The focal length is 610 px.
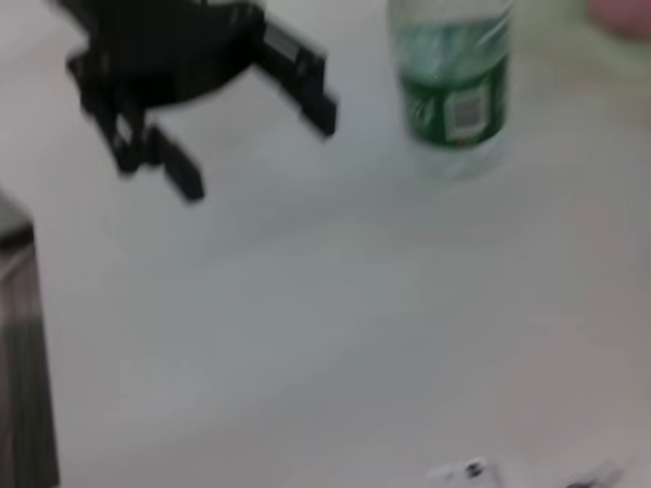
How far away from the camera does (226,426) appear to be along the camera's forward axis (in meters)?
0.313

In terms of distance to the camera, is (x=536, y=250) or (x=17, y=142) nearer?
(x=536, y=250)

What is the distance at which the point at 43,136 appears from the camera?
478mm

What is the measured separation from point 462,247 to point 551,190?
6.6cm

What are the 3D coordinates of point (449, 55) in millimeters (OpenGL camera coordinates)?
(56, 92, -299)

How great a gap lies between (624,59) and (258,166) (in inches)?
9.86

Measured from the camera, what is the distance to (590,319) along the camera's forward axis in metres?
0.311

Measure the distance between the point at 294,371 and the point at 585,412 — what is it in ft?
0.464

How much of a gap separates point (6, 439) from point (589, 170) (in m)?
0.912

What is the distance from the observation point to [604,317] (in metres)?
0.311

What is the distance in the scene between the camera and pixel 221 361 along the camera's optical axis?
33.5 centimetres

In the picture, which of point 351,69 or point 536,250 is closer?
point 536,250

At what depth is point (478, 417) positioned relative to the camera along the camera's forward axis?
0.293 metres

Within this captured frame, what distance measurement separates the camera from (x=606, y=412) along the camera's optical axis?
0.284 m

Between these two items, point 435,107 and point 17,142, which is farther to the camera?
point 17,142

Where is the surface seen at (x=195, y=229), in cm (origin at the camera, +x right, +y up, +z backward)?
(-8.7, 1.0, -39.3)

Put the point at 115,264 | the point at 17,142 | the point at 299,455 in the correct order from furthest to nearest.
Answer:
the point at 17,142 > the point at 115,264 > the point at 299,455

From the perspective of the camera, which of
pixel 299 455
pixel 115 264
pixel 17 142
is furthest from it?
pixel 17 142

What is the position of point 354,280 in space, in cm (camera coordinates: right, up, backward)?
(1.3, -2.0, -35.0)

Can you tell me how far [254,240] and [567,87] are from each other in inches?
8.97

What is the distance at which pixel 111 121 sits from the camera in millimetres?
274

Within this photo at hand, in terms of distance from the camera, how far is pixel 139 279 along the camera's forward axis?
1.241 feet

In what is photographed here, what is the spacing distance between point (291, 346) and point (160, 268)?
0.104m
